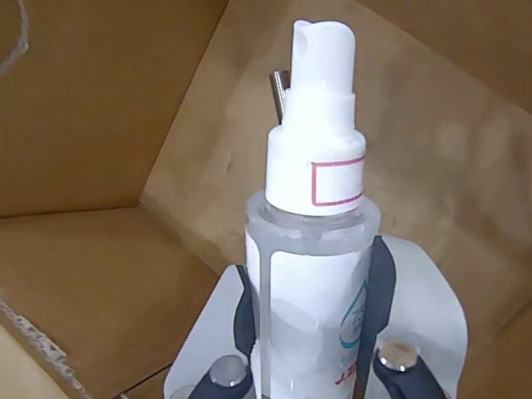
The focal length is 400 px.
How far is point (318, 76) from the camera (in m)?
0.087
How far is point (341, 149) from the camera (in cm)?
9.2
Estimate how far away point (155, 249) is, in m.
0.309
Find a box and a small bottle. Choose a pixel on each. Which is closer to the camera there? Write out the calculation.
Box: pixel (79, 44), depth ≈ 21.1 cm
Small bottle: pixel (312, 225), depth ≈ 9.7 cm
Comparison: 9.7 < 21.1
Closer to the camera: small bottle
